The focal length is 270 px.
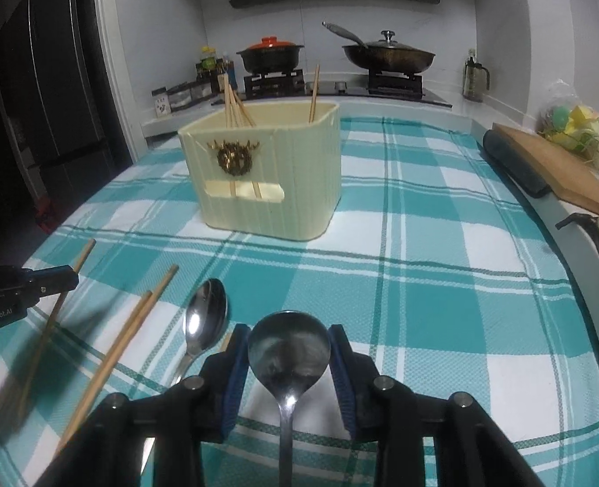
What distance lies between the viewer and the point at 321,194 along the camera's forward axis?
26.6 centimetres

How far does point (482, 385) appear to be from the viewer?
144 mm

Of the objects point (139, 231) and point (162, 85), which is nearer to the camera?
point (139, 231)

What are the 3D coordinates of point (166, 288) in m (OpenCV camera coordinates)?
(-0.134, 0.044, 0.245)

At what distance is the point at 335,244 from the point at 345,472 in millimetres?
209

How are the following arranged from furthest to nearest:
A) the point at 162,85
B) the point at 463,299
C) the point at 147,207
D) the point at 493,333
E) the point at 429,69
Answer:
the point at 429,69 > the point at 162,85 > the point at 147,207 > the point at 463,299 > the point at 493,333

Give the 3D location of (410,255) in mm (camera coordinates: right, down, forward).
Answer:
(112, 11, 256)

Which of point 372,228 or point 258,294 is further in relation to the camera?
point 372,228

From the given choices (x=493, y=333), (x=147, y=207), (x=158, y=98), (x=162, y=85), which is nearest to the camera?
(x=493, y=333)

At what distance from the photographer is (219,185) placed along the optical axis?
274 mm

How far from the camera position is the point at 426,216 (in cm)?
30.5

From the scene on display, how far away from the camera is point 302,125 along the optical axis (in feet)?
0.692

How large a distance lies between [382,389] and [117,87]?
98.6cm

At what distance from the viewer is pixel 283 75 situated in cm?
86.0

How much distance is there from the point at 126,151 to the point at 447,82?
1.327 meters

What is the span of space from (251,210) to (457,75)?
1.196m

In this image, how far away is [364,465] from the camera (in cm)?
11.9

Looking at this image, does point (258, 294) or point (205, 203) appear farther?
point (205, 203)

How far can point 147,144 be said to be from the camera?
31.81 inches

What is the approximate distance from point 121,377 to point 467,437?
0.769ft

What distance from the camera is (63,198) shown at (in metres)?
1.063

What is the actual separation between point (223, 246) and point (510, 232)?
0.358 meters

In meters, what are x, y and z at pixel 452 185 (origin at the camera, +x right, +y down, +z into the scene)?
(0.235, -0.092, 0.361)
